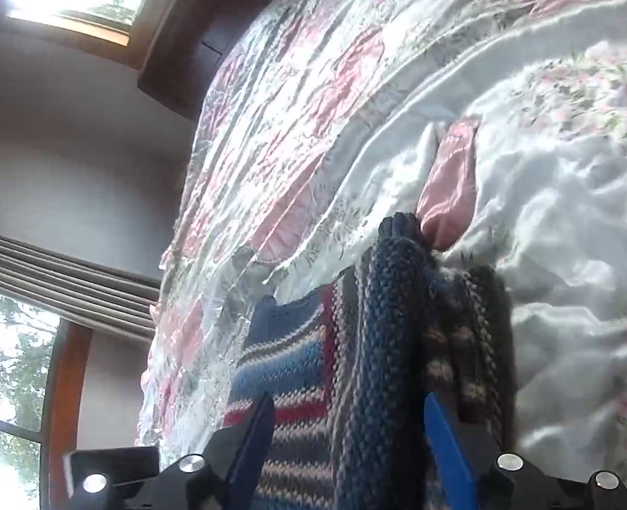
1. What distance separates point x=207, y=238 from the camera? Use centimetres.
Point x=207, y=238 sits about 87.7 cm away.
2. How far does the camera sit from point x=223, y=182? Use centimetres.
I'd say 96.0 cm.
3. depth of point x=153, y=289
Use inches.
The depth is 63.5 in.
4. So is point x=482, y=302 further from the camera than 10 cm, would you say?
Yes
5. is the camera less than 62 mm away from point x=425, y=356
No
